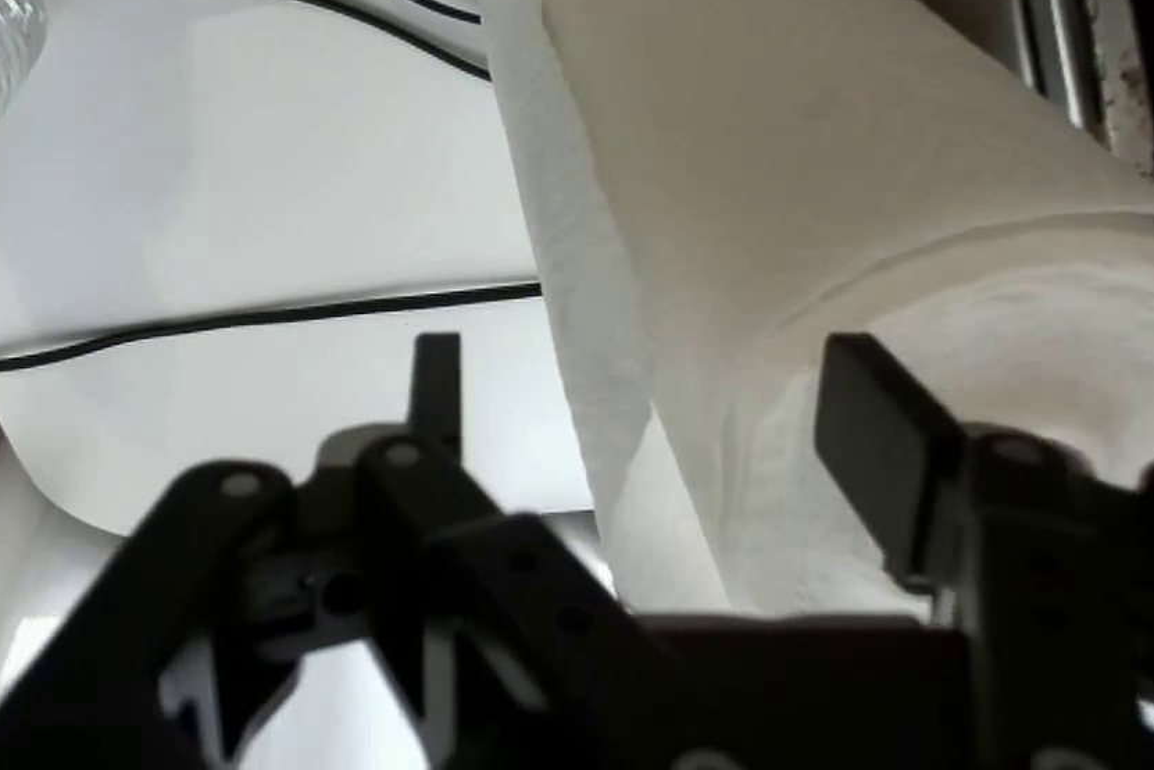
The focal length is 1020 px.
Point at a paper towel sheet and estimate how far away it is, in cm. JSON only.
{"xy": [801, 177], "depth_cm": 20.6}
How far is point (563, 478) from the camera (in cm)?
64.6
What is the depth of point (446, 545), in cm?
9.8
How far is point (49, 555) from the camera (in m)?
0.659
